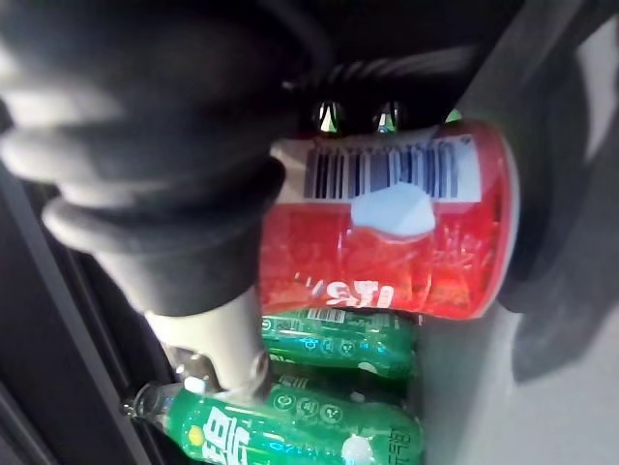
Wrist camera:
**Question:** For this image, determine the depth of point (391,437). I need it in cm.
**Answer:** Its depth is about 17.2 centimeters.

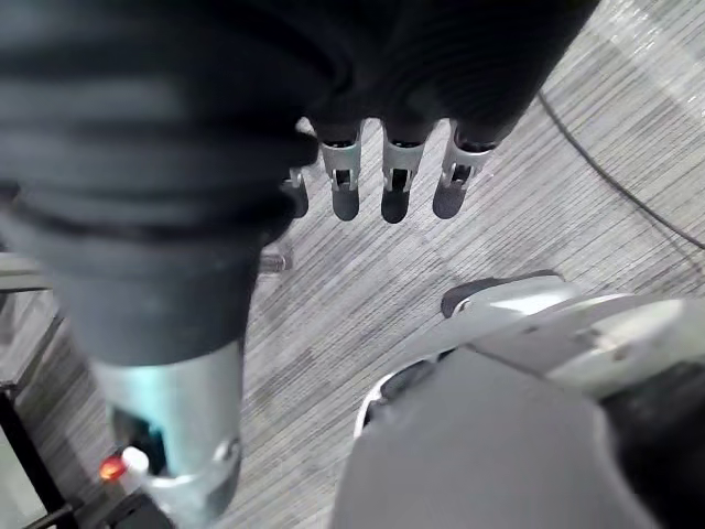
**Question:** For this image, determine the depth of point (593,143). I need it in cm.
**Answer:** Its depth is about 48.7 centimeters.

